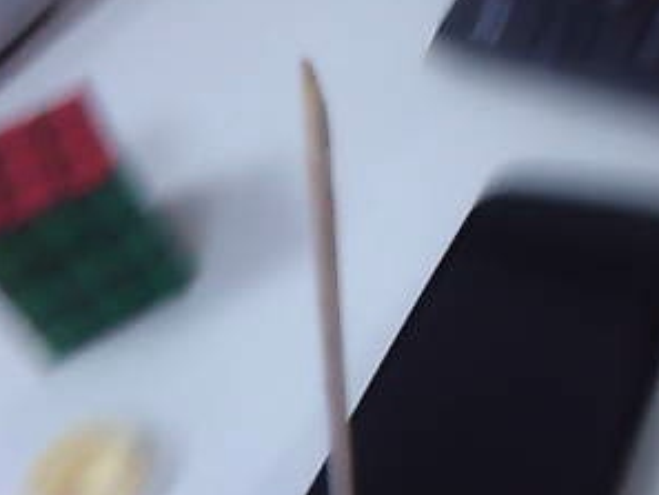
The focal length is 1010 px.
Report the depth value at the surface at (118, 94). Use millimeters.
487 millimeters.
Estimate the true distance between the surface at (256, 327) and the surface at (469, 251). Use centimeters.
Looks like 8.0 centimeters.
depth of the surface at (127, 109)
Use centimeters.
The camera is 47.6 centimeters from the surface at (127, 109).
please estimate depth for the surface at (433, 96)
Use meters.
0.412 meters from the camera.
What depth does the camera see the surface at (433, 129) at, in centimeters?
Looks like 39.8 centimeters.
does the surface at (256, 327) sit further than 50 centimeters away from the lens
no
